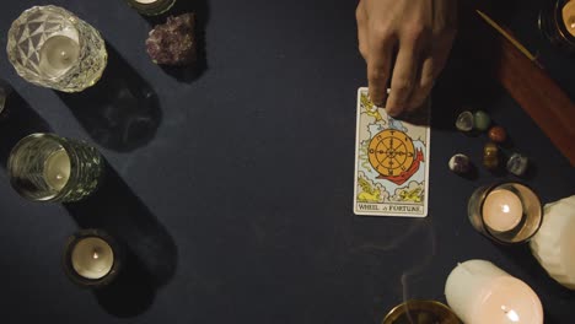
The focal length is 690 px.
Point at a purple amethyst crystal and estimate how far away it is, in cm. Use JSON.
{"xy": [173, 41], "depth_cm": 61.7}
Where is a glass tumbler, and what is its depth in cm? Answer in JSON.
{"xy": [55, 49], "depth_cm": 61.3}
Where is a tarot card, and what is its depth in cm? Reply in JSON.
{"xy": [391, 162], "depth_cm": 63.5}
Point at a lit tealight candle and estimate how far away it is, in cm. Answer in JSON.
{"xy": [92, 258], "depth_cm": 61.4}
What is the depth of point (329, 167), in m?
0.635
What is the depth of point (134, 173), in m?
0.628
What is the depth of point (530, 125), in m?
0.639
